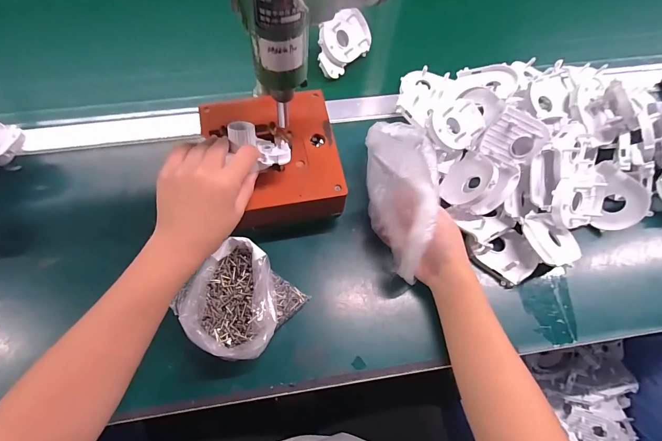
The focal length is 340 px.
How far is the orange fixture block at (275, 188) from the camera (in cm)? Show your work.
Edges: (200, 133), (327, 113)
True size ~ 15.7 cm
Size in the image = sqrt((327 - 200)**2 + (133 - 113)**2) = 129 px
Distance = focal length * true size / size in the image = 340 * 15.7 / 129 = 41.4 cm
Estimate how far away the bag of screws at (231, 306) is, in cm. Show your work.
Edges: (266, 254), (190, 340)
True size ~ 12.4 cm
Size in the image = sqrt((266 - 190)**2 + (340 - 254)**2) = 115 px
Distance = focal length * true size / size in the image = 340 * 12.4 / 115 = 36.7 cm
